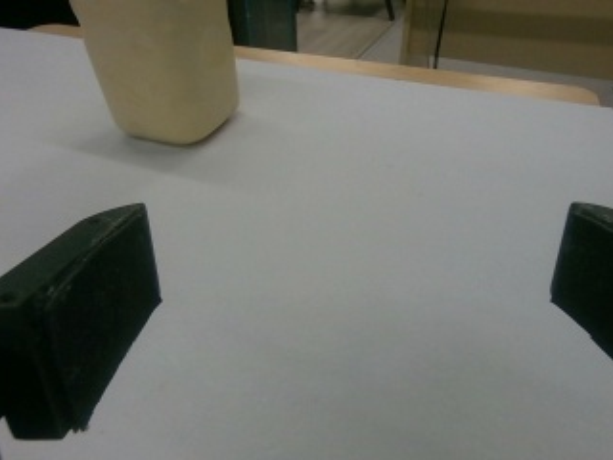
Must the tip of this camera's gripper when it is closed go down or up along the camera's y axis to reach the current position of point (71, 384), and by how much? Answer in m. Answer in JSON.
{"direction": "down", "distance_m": 0.018}

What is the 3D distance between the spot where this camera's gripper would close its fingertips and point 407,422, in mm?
83

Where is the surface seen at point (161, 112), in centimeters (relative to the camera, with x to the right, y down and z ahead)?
(-10.4, -8.5, 30.5)

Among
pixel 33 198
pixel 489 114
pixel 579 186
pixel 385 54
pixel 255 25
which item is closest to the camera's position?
pixel 579 186

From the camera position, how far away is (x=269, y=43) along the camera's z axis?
169.8cm

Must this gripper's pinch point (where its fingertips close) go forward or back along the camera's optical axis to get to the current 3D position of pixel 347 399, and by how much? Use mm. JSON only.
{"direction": "forward", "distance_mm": 53}

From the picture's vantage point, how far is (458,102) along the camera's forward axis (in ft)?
1.205

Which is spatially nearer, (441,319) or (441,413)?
(441,413)

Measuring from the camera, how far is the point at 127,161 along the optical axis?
313mm

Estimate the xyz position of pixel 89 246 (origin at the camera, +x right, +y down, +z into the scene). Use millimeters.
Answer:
(-37, 3, 73)

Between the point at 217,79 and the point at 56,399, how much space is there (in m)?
0.288

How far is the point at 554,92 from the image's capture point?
0.432 meters

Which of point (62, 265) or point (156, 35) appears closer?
point (62, 265)

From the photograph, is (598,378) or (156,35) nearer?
(598,378)

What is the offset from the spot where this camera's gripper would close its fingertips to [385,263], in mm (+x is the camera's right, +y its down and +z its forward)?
(29, 11, 109)

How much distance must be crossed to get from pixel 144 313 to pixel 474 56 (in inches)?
64.40

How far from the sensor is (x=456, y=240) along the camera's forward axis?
0.230 m

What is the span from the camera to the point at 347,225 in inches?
9.69

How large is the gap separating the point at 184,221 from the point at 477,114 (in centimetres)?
25.6

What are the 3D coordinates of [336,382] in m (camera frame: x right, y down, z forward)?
(0.012, 0.063, 0.171)

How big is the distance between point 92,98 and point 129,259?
388mm

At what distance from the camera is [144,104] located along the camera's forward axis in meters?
0.304

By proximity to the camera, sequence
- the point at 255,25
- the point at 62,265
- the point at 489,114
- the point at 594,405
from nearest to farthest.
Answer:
the point at 62,265
the point at 594,405
the point at 489,114
the point at 255,25

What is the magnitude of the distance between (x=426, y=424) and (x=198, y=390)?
0.091m

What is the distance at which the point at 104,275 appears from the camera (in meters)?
0.076

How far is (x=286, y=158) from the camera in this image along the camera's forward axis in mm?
308

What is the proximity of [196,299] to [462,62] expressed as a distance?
160.8cm
